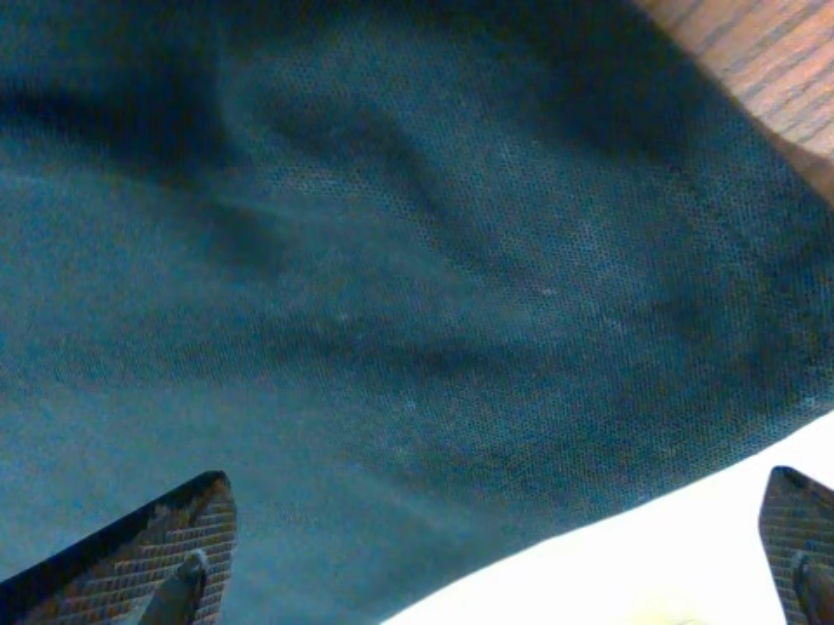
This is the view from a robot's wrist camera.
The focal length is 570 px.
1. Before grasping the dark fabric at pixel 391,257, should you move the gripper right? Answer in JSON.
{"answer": false}
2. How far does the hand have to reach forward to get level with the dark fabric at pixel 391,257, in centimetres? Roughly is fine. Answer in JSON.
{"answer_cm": 4}
